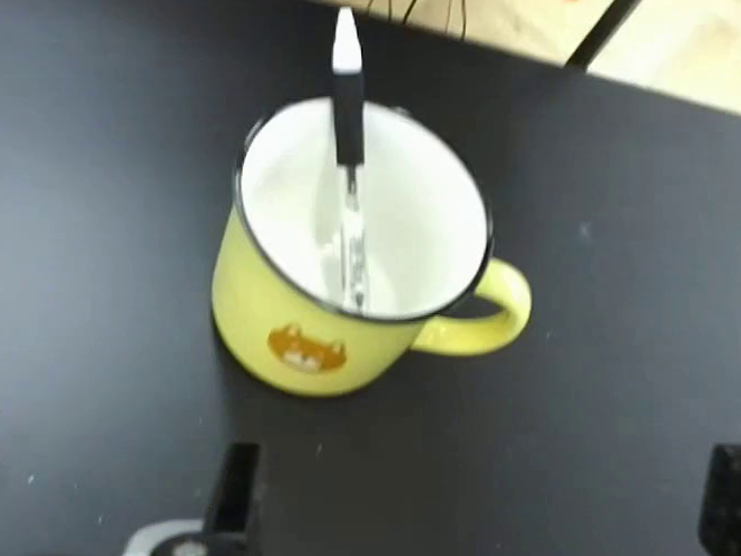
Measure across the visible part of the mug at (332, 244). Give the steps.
Real span ≈ 10.5 cm
Edge pixels: (213, 278), (484, 201)
Span in the image = √((484 − 213)² + (278 − 201)²) = 282 px
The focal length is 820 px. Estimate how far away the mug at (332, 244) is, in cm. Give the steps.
Depth = focal length × real span ÷ span in the image = 820 × 10.5 ÷ 282 = 30.5 cm
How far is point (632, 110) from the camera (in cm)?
48.3
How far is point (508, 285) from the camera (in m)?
0.307
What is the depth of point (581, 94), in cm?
47.5
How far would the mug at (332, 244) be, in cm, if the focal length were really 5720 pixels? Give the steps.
Depth = focal length × real span ÷ span in the image = 5720 × 10.5 ÷ 282 = 213.0 cm
